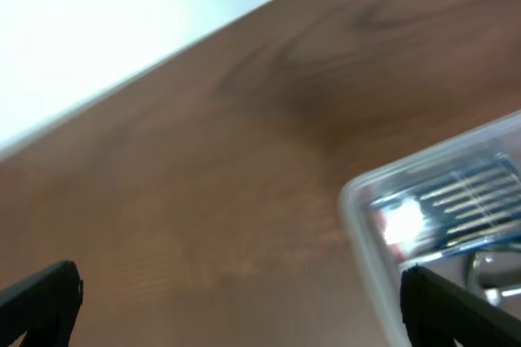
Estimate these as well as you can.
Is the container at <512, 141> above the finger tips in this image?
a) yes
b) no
a) yes

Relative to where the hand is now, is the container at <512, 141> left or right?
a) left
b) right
b) right

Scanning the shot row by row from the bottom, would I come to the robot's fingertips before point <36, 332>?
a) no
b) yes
a) no

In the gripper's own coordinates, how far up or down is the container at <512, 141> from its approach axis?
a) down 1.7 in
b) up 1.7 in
a) down 1.7 in

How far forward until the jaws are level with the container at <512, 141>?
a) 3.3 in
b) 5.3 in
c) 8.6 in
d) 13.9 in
c) 8.6 in

